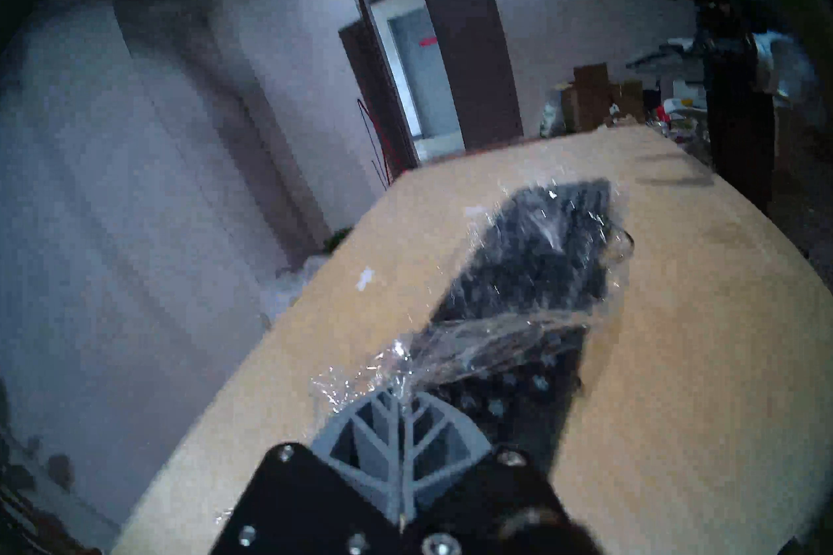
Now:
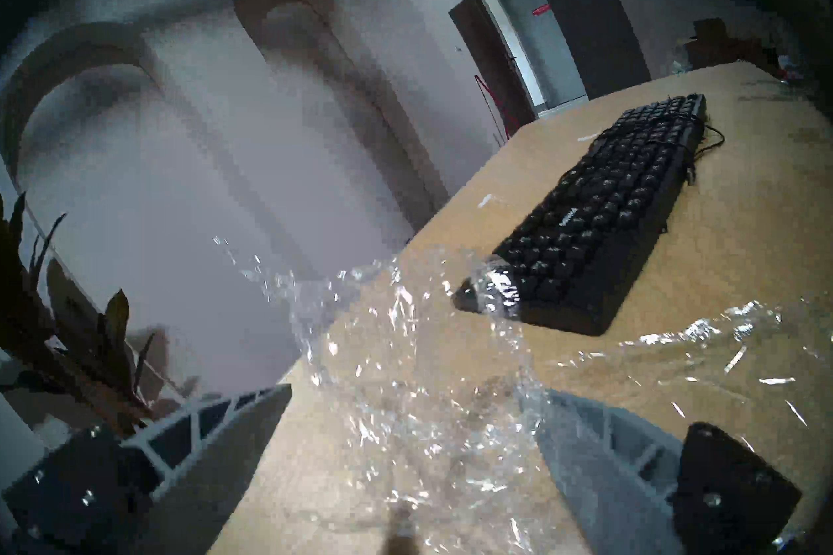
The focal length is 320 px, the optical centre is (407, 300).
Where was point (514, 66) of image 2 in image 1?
[395, 94]
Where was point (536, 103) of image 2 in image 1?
[413, 133]
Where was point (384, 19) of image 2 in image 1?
[269, 26]
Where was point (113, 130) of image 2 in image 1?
out of view
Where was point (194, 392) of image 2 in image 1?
[39, 452]
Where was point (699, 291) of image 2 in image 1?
[627, 500]
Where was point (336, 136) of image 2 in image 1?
[200, 145]
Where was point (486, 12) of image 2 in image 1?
[375, 37]
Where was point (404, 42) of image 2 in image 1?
[286, 53]
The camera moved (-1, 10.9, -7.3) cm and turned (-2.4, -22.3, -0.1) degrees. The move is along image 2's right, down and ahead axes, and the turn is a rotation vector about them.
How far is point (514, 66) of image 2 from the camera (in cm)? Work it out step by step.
Match in image 1: (395, 94)
Lens distortion: too large to triangulate
Estimated depth ≈ 349.7 cm
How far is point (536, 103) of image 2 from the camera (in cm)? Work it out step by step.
Match in image 1: (413, 133)
Lens distortion: too large to triangulate
Estimated depth ≈ 419.1 cm
